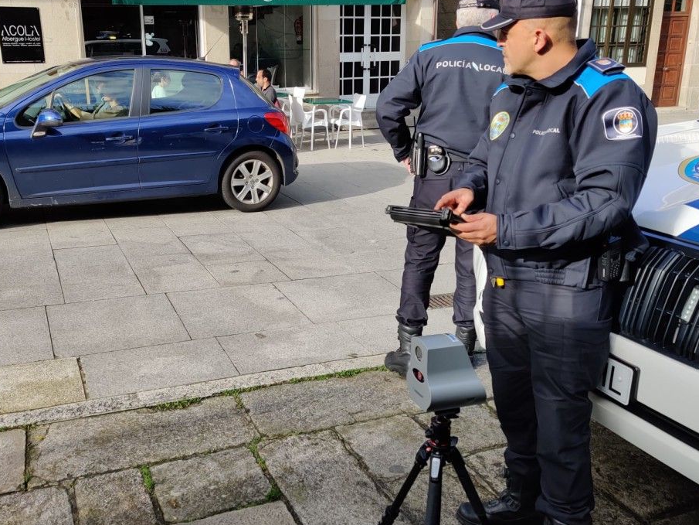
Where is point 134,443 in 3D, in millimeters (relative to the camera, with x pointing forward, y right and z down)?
(3268, -980, 821)

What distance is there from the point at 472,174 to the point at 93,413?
2.20 meters

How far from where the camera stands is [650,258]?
8.20ft

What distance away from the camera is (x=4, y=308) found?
4816mm

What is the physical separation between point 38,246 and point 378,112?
3738mm

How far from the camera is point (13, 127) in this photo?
6.47 m

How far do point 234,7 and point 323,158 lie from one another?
4233 mm

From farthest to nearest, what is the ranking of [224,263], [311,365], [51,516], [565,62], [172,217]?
[172,217] > [224,263] > [311,365] > [51,516] > [565,62]

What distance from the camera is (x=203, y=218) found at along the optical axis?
7420mm

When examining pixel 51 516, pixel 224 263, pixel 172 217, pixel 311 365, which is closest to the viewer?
pixel 51 516

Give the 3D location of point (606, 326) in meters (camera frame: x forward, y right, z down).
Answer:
(2.29, 0.80, 0.20)

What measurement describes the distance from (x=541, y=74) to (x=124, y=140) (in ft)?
17.6

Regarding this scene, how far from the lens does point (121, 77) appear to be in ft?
22.8

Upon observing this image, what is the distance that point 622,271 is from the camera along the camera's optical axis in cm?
224

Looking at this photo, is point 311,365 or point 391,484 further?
point 311,365

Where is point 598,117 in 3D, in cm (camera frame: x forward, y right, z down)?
(213, 73, -42)

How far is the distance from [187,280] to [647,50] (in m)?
16.1

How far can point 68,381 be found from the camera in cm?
383

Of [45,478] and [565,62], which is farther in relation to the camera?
[45,478]

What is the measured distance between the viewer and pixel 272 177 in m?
7.70

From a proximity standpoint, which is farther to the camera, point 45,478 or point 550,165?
point 45,478

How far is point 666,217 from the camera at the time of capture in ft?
8.60

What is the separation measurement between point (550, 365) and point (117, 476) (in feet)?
6.05
